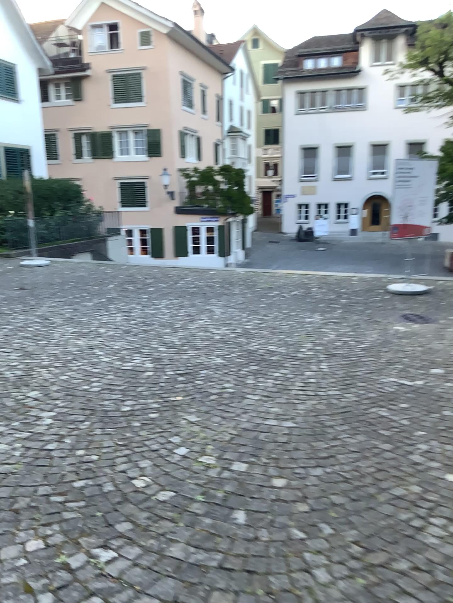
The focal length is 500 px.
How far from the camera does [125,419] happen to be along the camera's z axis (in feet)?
10.5

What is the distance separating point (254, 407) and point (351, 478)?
41.2 inches

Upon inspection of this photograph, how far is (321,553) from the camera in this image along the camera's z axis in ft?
6.28

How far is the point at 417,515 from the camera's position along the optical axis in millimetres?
2176

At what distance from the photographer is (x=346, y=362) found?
4562mm

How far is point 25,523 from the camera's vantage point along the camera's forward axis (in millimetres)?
2088

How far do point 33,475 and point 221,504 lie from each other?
0.96 meters

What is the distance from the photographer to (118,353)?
475 cm

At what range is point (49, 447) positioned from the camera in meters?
2.77

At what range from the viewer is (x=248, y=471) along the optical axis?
2551 millimetres

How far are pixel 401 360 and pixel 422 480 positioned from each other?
2.30 metres

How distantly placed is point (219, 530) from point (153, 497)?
0.39m

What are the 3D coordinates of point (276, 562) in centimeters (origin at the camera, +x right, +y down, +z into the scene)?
(19, 100, 186)

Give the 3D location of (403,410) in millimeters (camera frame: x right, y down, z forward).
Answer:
(1226, 794, 3445)

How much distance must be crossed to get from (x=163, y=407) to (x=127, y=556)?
153 centimetres

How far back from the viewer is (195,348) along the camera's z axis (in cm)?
494

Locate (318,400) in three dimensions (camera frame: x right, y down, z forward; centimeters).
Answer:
(67, 76, 359)
